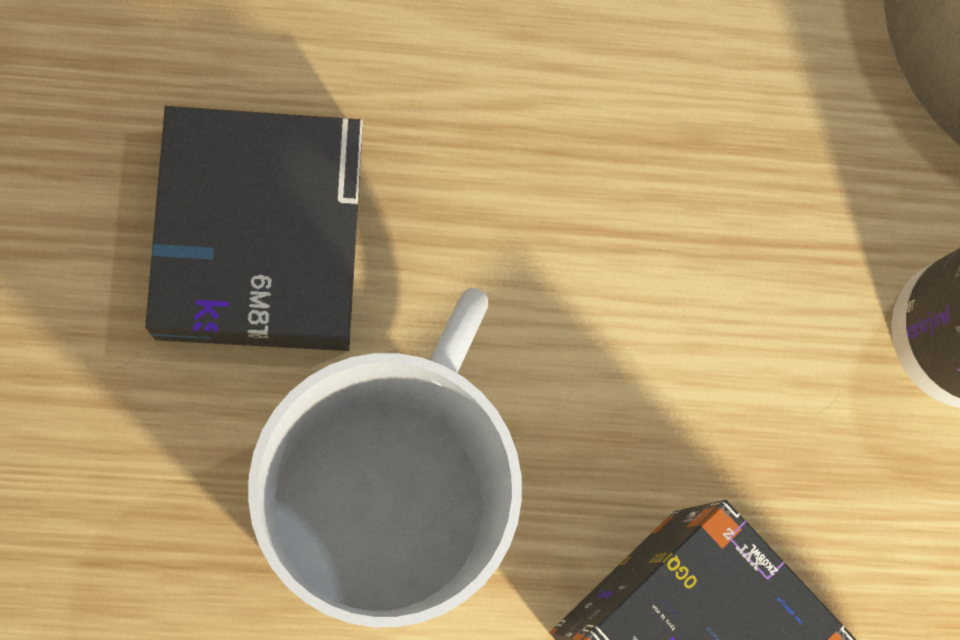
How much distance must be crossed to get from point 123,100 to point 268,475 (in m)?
0.176

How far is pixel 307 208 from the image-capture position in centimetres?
52.0

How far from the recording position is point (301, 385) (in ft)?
1.415

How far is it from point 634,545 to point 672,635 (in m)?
0.084

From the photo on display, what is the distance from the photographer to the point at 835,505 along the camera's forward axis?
54.7cm

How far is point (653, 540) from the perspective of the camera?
51.6 cm

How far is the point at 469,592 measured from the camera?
42.4cm

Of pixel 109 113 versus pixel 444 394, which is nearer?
pixel 444 394

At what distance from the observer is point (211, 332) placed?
0.511m

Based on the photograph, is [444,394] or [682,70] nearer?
[444,394]

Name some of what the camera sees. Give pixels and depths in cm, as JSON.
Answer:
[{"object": "mug", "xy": [388, 483], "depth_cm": 52.9}]

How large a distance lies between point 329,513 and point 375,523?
0.018m

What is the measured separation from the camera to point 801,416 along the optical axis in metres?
0.552

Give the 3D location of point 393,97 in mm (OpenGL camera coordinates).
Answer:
(-34, 89, -561)

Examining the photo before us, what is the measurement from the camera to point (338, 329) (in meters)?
0.512

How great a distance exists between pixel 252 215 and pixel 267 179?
0.015 meters

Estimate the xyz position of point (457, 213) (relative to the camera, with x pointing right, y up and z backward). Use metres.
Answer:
(-0.009, 0.042, -0.554)

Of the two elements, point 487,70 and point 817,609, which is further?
point 487,70
